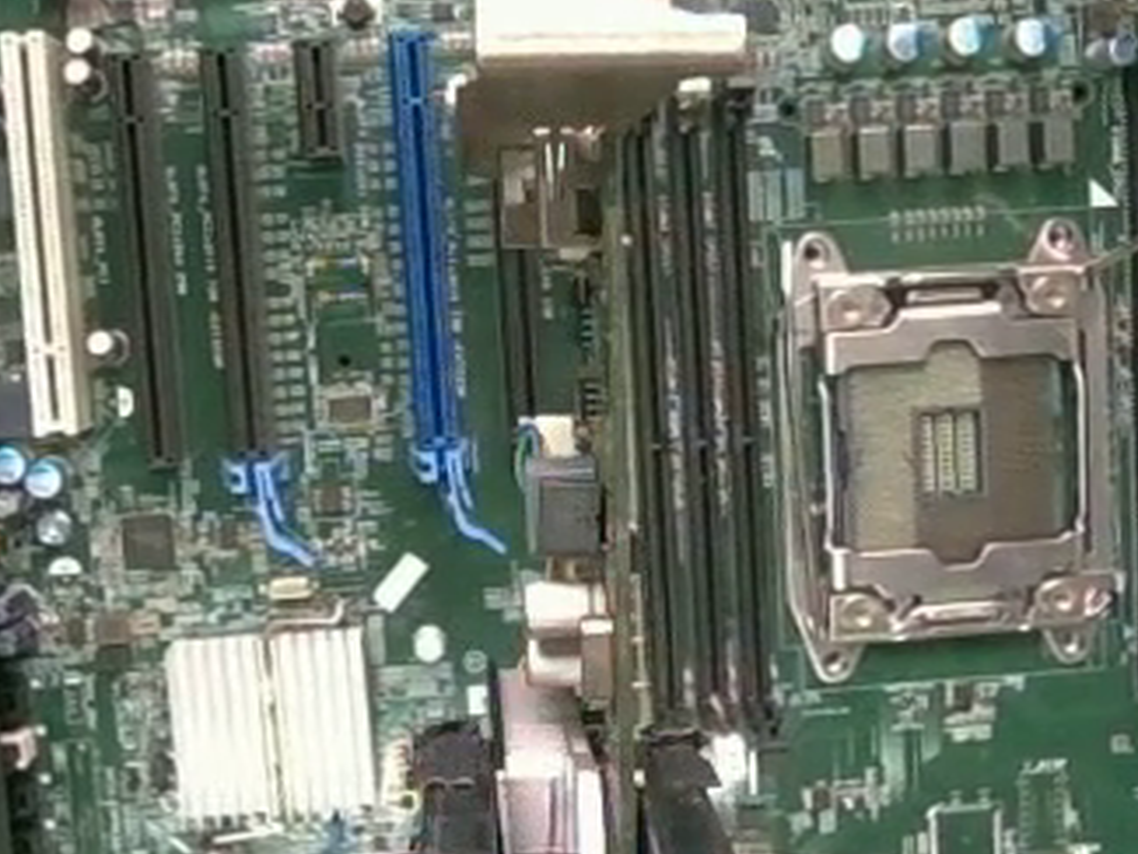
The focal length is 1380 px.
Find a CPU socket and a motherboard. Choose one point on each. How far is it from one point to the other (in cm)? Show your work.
CPU socket: at (947, 432), depth: about 31.1 cm
Motherboard: at (775, 393), depth: about 31.0 cm
Difference across the image: about 4.0 cm
Depth difference = 31.1 - 31.0 = 0.1 cm
Distance = sqrt(difference across the image^2 + depth difference^2) = sqrt(4.0^2 + 0.1^2) = 4.0 cm
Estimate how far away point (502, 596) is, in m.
0.313
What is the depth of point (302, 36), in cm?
30.2
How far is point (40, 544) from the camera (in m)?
0.308
